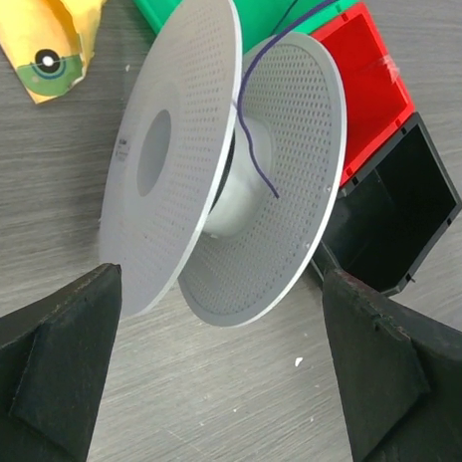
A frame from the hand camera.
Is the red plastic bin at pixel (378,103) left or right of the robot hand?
right
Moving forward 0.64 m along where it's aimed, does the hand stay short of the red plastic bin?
nope
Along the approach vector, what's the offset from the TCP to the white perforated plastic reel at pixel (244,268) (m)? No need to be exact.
0.07 m
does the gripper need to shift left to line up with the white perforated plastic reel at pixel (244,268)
nope
